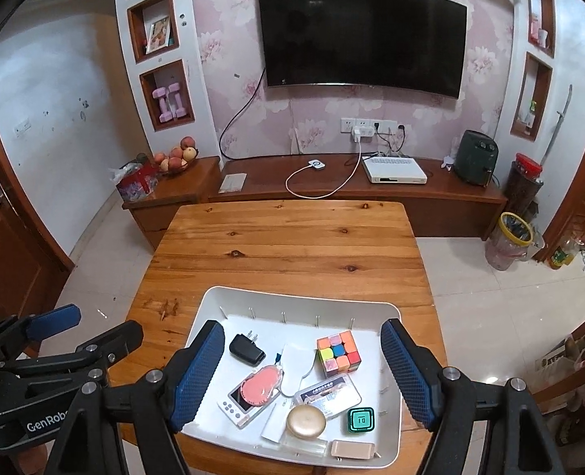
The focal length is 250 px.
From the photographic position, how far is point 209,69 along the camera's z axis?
1.083m

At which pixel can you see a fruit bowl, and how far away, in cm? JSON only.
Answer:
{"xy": [177, 157], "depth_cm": 116.4}

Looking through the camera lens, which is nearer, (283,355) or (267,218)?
(283,355)

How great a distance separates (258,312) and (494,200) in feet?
4.692

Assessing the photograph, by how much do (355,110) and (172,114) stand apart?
40.66 inches

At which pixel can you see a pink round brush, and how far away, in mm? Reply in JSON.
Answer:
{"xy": [260, 386], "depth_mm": 309}

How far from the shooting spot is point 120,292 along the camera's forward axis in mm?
1284

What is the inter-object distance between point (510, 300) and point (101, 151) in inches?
132.02

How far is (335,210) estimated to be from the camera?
63.1cm

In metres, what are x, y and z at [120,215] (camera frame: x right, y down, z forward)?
(-1.548, -0.228, 1.882)

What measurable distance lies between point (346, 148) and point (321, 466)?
1476 mm

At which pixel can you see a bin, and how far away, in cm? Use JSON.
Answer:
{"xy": [513, 241], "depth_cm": 97.2}

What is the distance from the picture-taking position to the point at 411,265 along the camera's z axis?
0.488 metres

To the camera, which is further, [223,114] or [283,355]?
[223,114]

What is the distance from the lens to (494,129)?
1.144 meters

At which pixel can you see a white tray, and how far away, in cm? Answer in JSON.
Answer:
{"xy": [214, 307], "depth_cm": 40.2}

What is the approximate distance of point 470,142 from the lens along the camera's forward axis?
3.503 ft

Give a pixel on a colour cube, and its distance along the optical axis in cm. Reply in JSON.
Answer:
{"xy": [338, 354], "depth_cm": 32.5}

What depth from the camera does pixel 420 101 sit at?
3.751 ft

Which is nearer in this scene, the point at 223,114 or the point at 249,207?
the point at 249,207

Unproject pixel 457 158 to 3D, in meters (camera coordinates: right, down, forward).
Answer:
(0.971, -0.492, 1.226)

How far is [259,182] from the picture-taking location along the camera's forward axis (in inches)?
50.21

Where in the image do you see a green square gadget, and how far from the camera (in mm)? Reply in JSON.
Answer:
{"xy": [360, 420], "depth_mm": 260}
